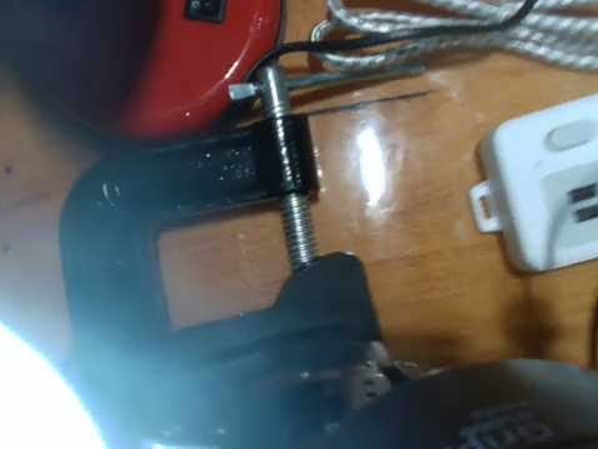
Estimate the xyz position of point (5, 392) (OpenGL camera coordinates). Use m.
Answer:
(-0.059, -0.034, -0.110)

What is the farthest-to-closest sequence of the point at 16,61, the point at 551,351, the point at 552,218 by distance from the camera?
the point at 16,61
the point at 551,351
the point at 552,218

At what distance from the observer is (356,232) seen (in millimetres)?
297

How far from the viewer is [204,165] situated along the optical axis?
27.4 centimetres

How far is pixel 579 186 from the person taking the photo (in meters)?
0.261

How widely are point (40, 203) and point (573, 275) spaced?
0.283 meters

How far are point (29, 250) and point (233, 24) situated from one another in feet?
0.544

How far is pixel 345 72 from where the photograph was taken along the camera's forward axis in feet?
0.920

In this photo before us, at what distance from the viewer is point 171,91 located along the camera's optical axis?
27.9 cm

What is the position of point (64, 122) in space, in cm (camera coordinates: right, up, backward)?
(-13.0, 5.6, -30.7)

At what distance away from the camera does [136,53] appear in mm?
280

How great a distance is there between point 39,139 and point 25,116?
0.015 meters

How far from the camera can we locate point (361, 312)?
269 mm

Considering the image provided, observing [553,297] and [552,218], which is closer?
[552,218]

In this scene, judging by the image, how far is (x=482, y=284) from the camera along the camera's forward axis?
0.292 metres

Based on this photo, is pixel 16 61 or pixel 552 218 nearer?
pixel 552 218

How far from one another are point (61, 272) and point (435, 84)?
0.735 feet

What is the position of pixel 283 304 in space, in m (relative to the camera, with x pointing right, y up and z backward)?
(-0.007, -0.038, -0.263)

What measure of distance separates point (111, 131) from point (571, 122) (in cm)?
21.8

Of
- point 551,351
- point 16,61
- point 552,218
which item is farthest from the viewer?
point 16,61

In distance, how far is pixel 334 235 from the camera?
29.8 centimetres

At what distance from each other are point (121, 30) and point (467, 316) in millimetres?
227
